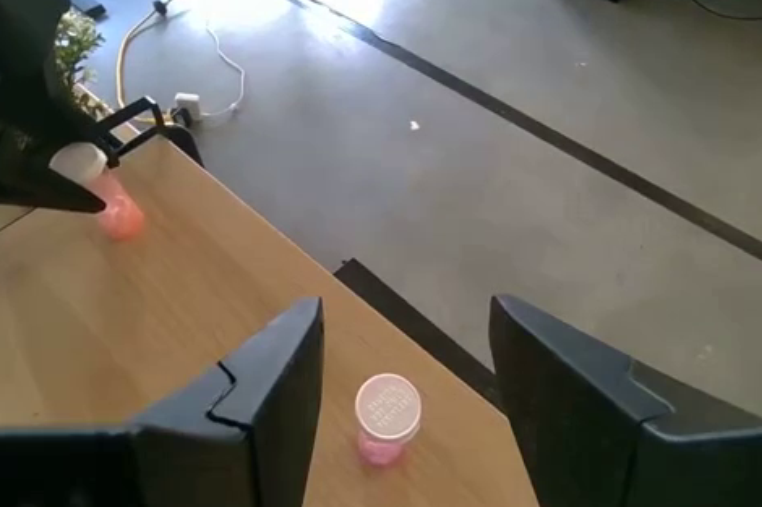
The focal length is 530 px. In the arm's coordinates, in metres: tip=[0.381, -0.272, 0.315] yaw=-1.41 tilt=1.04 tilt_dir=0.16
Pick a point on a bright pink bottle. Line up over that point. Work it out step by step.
Bright pink bottle: at (385, 418)
Spot straight below the gripper: (383, 495)
Error right in the image: about -0.002 m
Error up in the image: about 0.015 m
Image right, in the arm's axes = (cos(yaw), sin(yaw)) = (cos(-1.41), sin(-1.41)) = (0.160, -0.987)
Image up, in the arm's axes = (-sin(yaw), cos(yaw)) = (0.987, 0.160)
Move = error right * image right + error up * image up = -0.002 * (0.160, -0.987) + 0.015 * (0.987, 0.160) = (0.014, 0.004) m
Target = tip + move = (0.381, -0.272) + (0.014, 0.004) = (0.395, -0.268) m
Distance to move = sqrt(0.014^2 + 0.004^2) = 0.015 m
Lined up already (within 0.02 m)? 0.015 < 0.02, so yes
